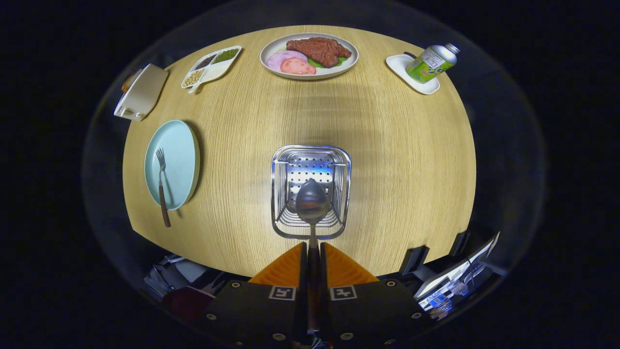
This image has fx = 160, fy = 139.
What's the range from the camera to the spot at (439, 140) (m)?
0.249 m
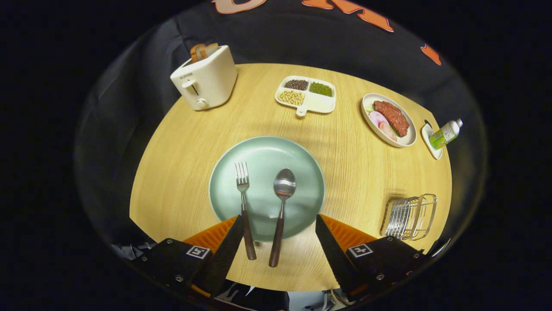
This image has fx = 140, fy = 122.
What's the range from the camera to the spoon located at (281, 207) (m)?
0.233 m
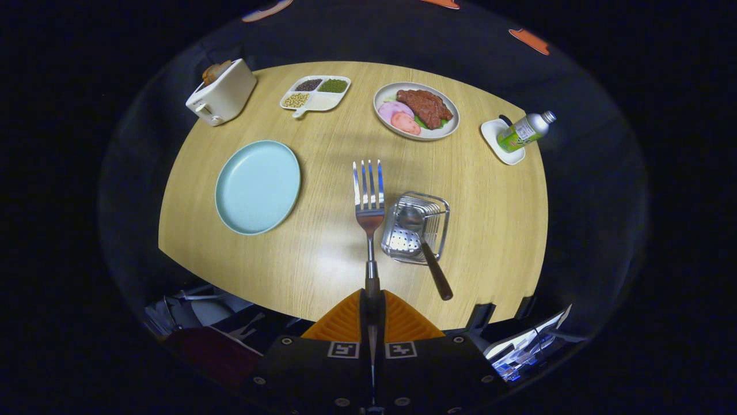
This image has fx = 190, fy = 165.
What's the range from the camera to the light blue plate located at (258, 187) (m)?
0.320 m
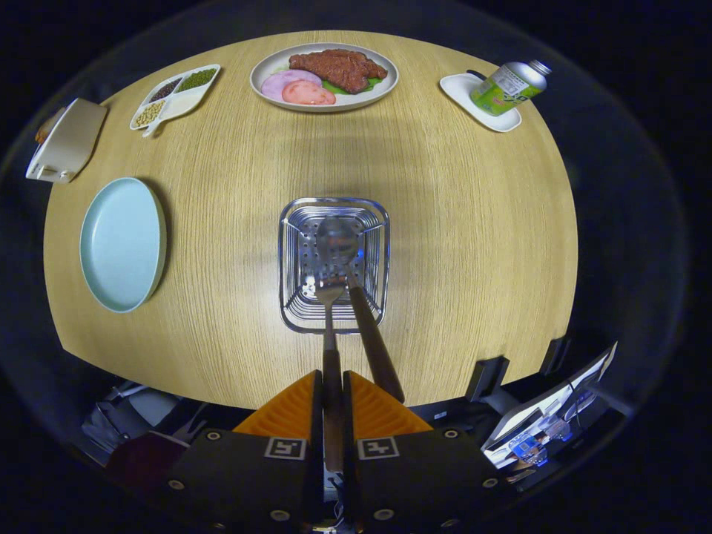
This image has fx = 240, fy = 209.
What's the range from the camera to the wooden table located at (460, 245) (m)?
0.274 m
